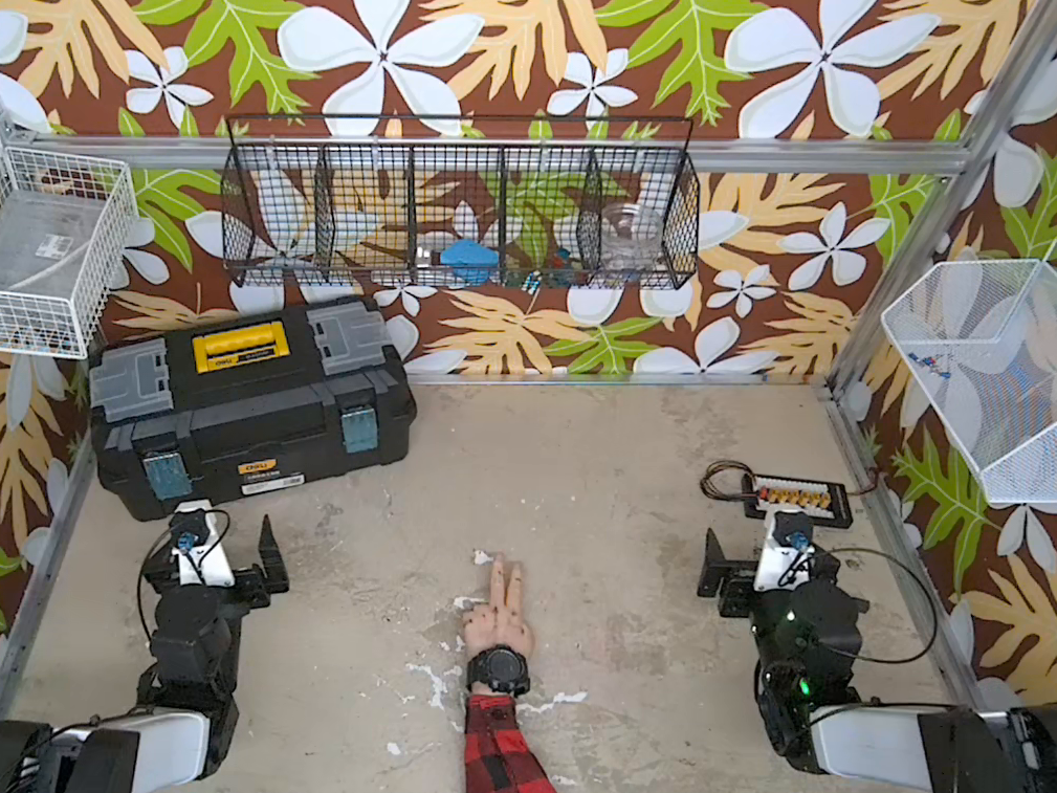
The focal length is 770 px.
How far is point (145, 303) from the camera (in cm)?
116.2
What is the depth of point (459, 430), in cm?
117.4
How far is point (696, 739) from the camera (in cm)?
88.1
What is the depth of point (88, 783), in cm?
46.1
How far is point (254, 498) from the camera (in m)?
1.079
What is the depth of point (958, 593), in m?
1.003
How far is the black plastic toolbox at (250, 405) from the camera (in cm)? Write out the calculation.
Actual span: about 24.1 cm
Edges: (232, 318), (268, 492)
Apparent span = sqrt((268 - 232)^2 + (492 - 318)^2) = 178 px
Depth = focal length * actual span / apparent span = 770 * 24.1 / 178 = 104.3 cm
